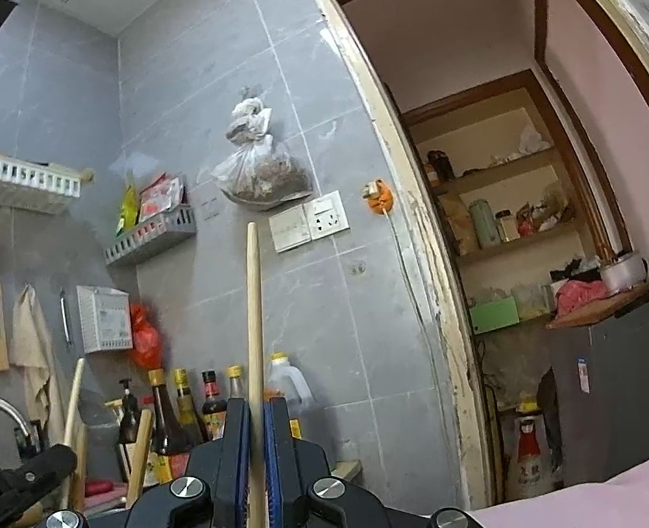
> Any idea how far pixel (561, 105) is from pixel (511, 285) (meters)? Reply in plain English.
It's about 0.97 m.
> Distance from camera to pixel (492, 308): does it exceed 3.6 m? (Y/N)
N
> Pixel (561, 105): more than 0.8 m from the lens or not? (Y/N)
Y
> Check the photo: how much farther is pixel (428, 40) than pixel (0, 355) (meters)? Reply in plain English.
It's 1.28 m farther away.
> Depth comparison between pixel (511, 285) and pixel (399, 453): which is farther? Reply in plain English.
Pixel (511, 285) is more distant.
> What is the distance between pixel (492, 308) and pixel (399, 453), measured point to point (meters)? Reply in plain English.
Looks like 1.22 m.
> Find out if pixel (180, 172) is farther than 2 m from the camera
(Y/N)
N
